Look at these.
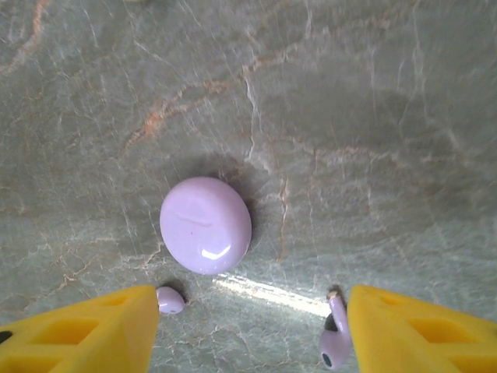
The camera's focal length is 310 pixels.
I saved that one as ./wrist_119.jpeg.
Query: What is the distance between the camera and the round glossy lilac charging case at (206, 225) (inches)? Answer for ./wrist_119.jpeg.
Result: 5.6
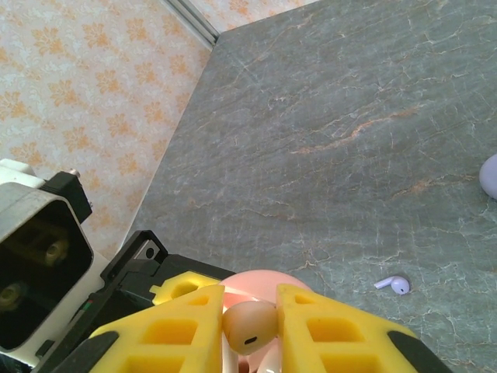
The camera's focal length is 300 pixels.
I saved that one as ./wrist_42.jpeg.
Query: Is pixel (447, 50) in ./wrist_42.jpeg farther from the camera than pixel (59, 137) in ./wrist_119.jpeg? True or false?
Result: True
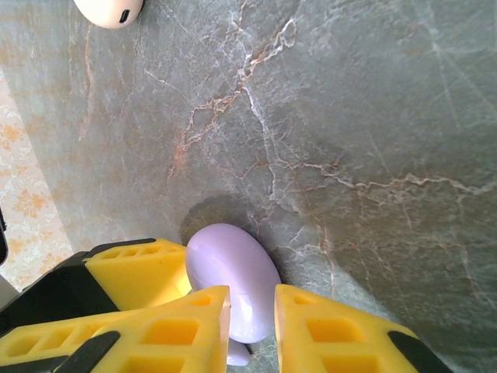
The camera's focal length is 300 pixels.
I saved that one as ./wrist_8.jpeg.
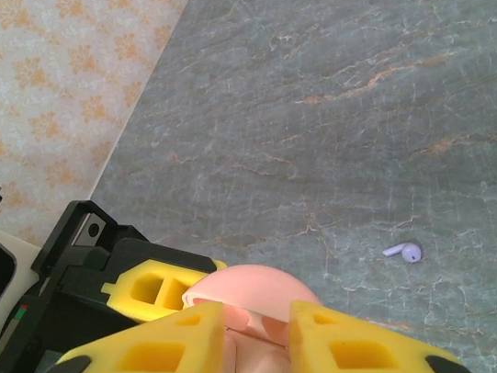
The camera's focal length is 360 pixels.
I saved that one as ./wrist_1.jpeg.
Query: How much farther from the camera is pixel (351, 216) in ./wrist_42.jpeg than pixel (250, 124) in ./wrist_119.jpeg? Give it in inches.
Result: 8.4
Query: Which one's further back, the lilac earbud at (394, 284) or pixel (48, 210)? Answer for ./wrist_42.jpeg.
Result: lilac earbud at (394, 284)
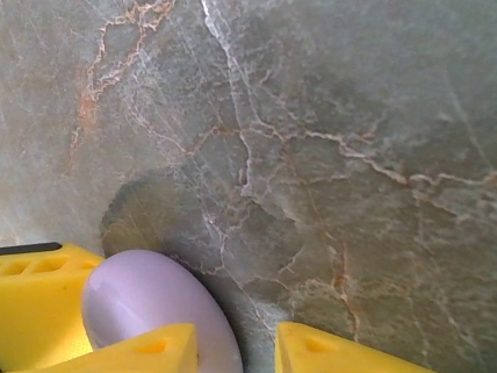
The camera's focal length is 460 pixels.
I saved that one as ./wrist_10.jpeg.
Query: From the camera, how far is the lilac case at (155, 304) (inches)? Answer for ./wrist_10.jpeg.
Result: 3.9
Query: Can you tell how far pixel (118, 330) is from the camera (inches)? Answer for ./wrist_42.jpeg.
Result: 2.5
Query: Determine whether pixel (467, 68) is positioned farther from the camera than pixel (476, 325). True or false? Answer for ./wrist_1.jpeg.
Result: True
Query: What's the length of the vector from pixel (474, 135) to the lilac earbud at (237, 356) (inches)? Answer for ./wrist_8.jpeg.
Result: 5.7
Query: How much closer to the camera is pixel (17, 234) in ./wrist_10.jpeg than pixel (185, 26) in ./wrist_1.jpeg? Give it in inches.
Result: 17.3
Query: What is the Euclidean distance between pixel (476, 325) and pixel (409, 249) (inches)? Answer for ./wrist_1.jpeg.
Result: 2.9
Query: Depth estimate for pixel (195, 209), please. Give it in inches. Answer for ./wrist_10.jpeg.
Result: 4.0
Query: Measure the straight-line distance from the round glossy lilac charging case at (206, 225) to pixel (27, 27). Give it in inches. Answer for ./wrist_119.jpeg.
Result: 7.5
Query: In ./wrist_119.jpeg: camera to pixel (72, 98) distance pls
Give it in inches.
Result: 7.7
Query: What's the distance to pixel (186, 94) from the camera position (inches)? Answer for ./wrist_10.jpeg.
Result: 3.5
